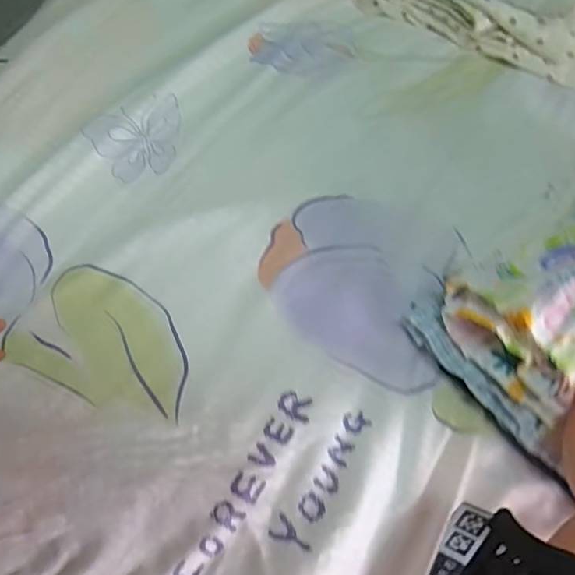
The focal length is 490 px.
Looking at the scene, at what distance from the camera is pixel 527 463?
0.43 meters

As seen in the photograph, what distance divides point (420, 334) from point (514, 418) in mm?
89

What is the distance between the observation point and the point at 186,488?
1.208ft

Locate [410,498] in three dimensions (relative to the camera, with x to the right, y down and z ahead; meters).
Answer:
(0.093, 0.168, 0.408)

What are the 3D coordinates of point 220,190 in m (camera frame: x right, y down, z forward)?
(-0.062, -0.086, 0.434)

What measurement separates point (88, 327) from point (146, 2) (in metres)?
0.32

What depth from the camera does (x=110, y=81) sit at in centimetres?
44.3

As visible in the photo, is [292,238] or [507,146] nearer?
[292,238]

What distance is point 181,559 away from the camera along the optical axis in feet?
1.17

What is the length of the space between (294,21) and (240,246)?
9.43 inches

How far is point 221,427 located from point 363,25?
41.7cm

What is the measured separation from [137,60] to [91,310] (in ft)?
0.80

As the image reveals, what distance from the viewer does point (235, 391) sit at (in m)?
0.39

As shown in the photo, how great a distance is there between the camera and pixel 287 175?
1.468 ft

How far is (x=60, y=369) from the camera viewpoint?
0.38 metres

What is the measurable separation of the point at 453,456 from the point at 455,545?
0.13 metres

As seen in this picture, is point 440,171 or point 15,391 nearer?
point 15,391

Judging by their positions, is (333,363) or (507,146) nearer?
(333,363)

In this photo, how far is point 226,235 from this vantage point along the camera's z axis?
42.4 centimetres

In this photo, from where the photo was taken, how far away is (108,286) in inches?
15.85

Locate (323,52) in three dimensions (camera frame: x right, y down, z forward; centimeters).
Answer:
(3.1, -22.8, 49.0)
